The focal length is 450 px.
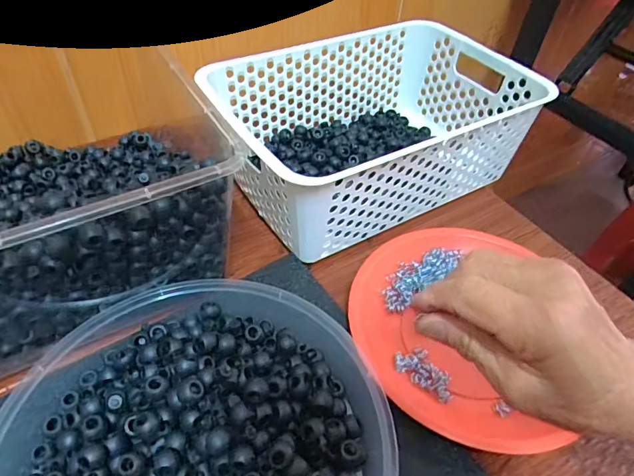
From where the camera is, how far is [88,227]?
0.888 ft

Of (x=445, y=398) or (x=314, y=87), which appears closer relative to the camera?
(x=445, y=398)

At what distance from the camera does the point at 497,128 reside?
0.413 m

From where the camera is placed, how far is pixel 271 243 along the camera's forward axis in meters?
0.433

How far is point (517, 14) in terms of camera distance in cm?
71.3

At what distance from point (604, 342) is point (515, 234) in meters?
0.264

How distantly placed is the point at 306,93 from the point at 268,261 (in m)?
0.207

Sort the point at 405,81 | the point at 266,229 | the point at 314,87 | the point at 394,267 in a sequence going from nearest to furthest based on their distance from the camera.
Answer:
the point at 394,267, the point at 266,229, the point at 314,87, the point at 405,81

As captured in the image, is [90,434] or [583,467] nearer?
[90,434]

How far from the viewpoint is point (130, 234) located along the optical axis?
0.293 meters

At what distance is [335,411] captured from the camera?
303mm

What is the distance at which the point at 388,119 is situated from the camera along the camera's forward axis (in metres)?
0.569

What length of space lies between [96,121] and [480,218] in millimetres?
446

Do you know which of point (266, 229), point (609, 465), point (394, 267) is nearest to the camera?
point (609, 465)

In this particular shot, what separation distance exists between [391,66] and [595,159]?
106.5 centimetres

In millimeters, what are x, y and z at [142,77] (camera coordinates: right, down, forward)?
(-202, -185, 516)

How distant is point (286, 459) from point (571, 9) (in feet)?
2.467

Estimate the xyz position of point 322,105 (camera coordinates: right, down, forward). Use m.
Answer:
(0.007, -0.156, 0.528)

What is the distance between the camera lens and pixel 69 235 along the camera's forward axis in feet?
0.882

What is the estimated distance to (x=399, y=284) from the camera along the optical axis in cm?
38.8

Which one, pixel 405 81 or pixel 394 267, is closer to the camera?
pixel 394 267

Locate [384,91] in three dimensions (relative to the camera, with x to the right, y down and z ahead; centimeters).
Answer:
(8.6, -18.6, 56.7)

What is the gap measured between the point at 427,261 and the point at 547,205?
134.7 cm
